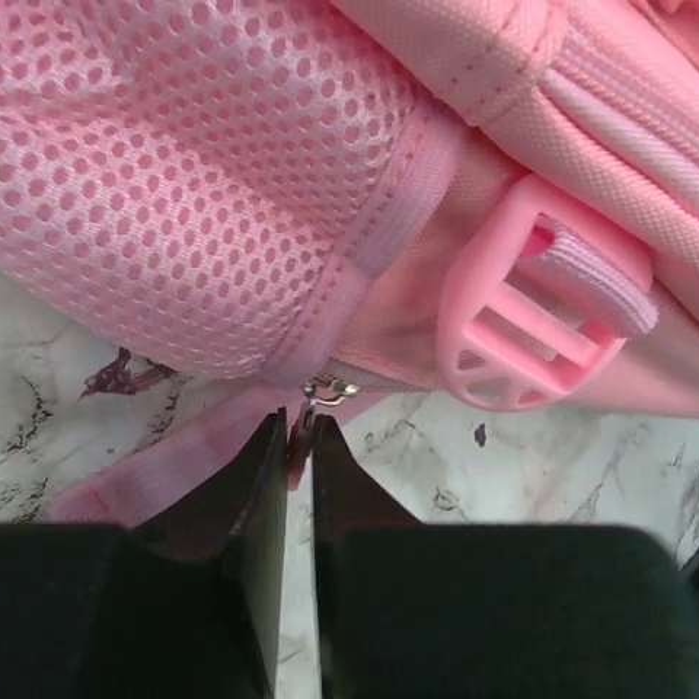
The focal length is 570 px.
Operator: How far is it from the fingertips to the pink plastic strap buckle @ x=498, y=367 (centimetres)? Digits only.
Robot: 6
